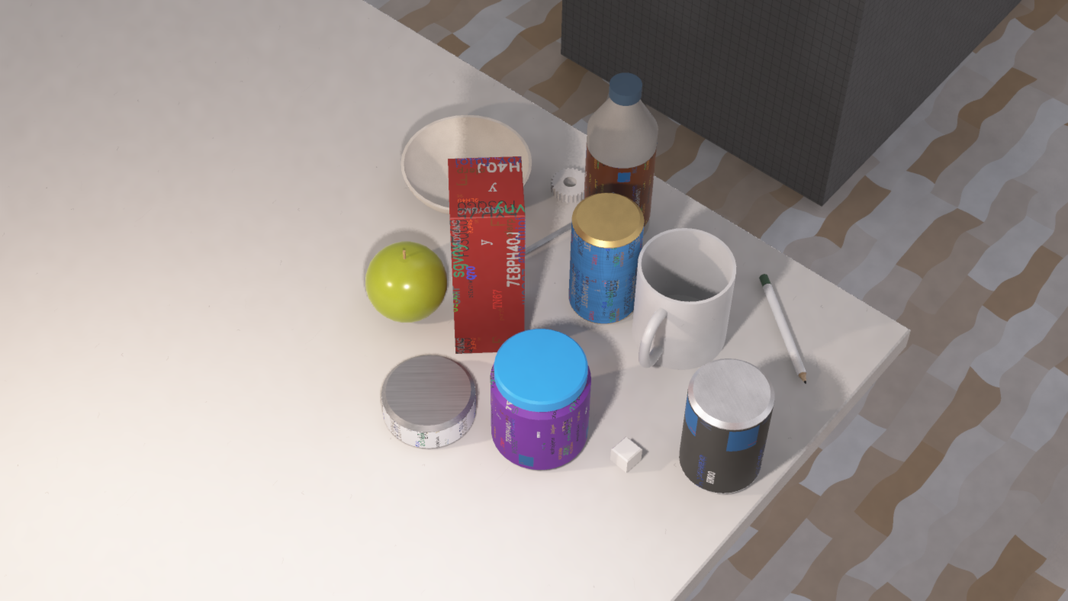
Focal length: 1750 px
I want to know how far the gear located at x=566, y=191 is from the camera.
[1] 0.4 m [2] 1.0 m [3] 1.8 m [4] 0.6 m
[3]
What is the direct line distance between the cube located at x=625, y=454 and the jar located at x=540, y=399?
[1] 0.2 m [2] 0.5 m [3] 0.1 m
[3]
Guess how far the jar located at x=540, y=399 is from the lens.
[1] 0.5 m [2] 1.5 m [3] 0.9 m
[2]
